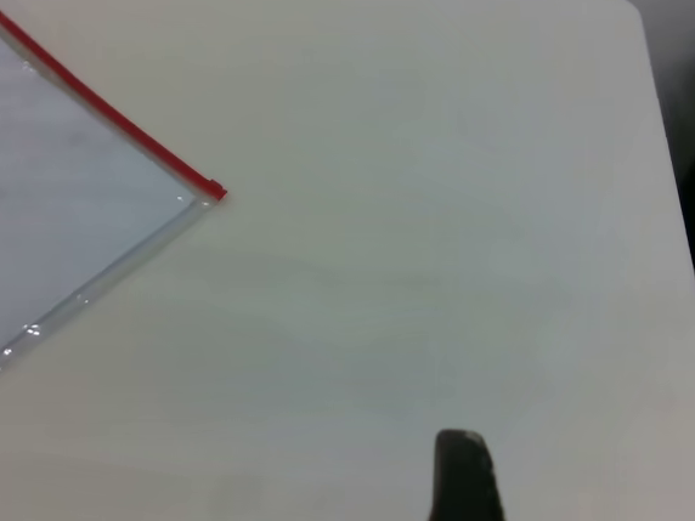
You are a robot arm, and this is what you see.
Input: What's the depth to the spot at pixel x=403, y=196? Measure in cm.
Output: 59.5 cm
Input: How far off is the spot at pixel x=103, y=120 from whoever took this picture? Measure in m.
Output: 0.608 m
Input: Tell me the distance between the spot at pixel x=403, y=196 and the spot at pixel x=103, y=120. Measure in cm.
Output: 25.2 cm
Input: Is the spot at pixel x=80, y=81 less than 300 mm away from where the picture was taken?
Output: no
